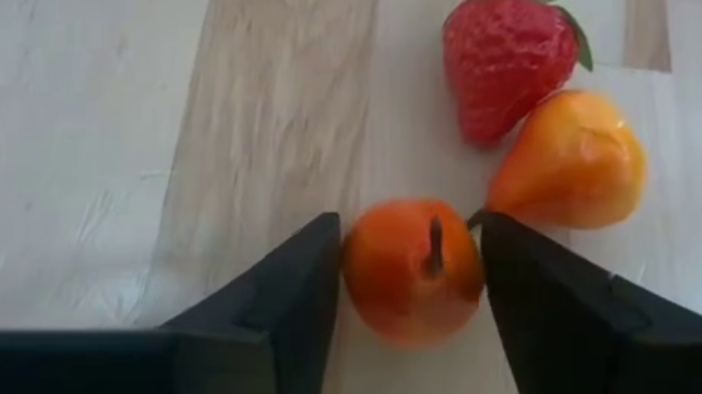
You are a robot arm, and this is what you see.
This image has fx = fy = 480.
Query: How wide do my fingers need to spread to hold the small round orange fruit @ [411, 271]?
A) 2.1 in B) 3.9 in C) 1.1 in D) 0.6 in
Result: C) 1.1 in
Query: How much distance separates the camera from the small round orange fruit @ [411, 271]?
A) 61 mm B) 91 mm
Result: B) 91 mm
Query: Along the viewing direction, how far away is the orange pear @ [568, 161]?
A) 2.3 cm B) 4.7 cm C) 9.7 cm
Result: C) 9.7 cm
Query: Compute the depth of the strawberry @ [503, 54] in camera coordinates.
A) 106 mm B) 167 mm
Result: A) 106 mm
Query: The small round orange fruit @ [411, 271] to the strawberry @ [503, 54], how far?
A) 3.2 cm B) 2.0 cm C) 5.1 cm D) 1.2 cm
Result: C) 5.1 cm
